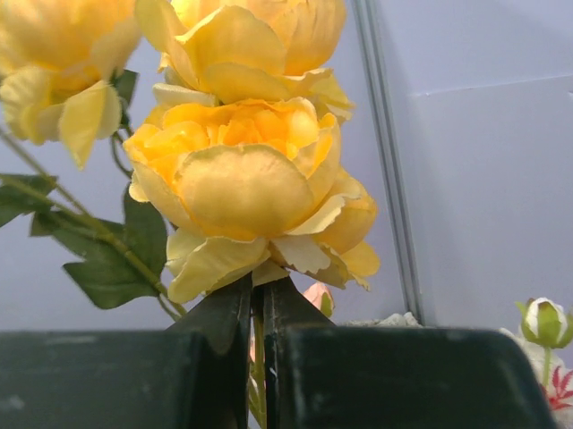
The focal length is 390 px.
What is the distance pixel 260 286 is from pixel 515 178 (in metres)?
0.616

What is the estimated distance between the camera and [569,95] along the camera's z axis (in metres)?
0.510

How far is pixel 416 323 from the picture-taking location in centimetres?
92.0

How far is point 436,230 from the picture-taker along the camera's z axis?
803mm

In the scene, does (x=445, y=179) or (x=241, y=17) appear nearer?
(x=241, y=17)

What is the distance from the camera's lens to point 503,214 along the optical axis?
0.648 m

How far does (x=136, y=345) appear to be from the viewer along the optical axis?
0.107 feet

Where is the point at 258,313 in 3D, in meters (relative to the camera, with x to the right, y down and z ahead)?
(-0.008, 0.027, 0.105)

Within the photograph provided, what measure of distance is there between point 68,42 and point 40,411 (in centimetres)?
11.3

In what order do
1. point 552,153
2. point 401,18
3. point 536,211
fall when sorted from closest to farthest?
point 552,153 → point 536,211 → point 401,18

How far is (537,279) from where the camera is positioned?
2.057ft

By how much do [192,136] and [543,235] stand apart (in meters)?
0.647

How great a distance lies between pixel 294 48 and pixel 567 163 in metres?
0.578

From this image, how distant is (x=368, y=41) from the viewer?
0.775 m

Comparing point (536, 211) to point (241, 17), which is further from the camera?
point (536, 211)

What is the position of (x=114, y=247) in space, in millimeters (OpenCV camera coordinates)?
(-72, 14, 158)

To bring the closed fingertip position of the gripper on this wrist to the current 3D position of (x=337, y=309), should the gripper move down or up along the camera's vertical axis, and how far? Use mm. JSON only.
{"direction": "down", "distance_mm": 195}

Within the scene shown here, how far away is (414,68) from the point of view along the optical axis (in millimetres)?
714

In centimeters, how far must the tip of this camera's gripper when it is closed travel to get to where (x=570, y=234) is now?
57.9

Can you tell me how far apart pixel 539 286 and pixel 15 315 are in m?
0.875

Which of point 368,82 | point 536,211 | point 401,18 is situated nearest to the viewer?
point 536,211

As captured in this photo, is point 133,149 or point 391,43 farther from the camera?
point 391,43

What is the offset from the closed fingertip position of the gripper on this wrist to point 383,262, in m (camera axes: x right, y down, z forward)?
(0.232, 0.090, 0.750)

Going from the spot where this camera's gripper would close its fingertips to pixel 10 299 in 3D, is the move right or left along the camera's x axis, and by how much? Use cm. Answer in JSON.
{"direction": "left", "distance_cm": 46.6}

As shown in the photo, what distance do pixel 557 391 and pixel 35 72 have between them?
30.7 cm

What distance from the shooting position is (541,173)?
1.872 feet

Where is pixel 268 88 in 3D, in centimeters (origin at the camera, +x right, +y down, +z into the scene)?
(-0.4, -3.0, 9.2)
